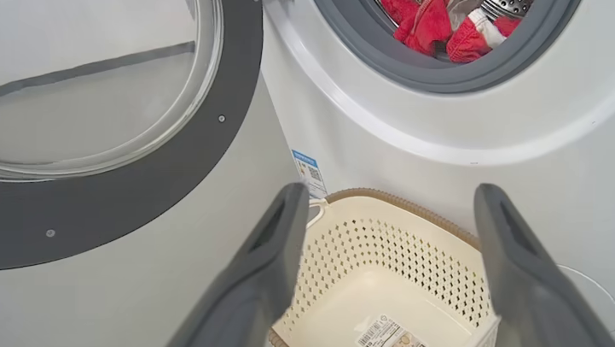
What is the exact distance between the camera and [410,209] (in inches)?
19.91

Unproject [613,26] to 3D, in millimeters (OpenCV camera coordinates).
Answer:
(207, -99, 242)

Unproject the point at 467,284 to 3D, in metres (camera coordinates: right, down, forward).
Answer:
(0.183, 0.127, 0.465)

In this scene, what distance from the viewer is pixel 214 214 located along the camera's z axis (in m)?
0.818

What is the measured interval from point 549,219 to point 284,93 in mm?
383

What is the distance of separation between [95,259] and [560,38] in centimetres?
79.4

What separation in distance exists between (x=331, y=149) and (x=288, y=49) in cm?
15.3

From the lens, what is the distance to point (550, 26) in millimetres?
274

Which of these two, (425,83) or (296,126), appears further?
(296,126)

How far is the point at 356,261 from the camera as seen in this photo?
1.996ft

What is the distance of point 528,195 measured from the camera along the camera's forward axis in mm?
364

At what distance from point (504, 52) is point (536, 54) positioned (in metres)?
0.025

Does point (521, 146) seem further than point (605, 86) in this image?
Yes

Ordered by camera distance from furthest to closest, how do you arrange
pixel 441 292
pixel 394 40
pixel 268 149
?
pixel 268 149
pixel 441 292
pixel 394 40

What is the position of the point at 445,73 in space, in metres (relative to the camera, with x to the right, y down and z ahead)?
(0.133, -0.096, 0.379)

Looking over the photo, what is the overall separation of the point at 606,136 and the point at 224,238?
61.5 centimetres

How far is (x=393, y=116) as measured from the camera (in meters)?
0.474

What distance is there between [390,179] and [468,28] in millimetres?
218

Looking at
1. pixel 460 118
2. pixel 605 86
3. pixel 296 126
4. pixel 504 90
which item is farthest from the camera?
pixel 296 126

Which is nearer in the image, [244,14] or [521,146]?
[521,146]

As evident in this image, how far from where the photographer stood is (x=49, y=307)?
2.423ft

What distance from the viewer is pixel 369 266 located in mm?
605

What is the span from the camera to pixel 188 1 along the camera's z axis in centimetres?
44.5
